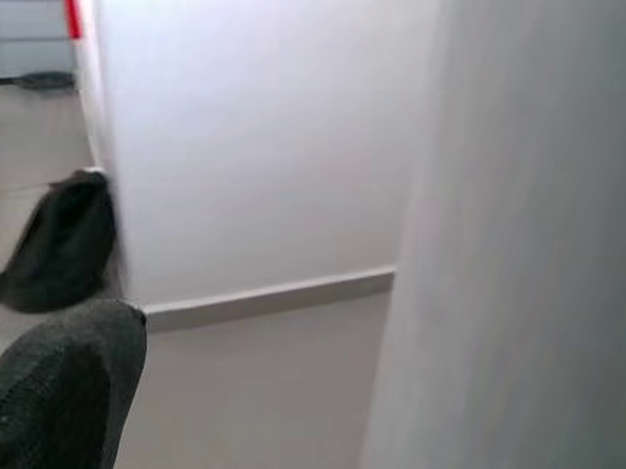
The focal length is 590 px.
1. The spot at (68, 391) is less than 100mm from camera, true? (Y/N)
Y.
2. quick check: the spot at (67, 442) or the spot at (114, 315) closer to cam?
Closer: the spot at (67, 442)
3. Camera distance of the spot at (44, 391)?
67mm from the camera.
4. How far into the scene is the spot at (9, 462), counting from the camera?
Roughly 60mm from the viewpoint.
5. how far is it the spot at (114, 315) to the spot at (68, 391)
It comes to 20mm.
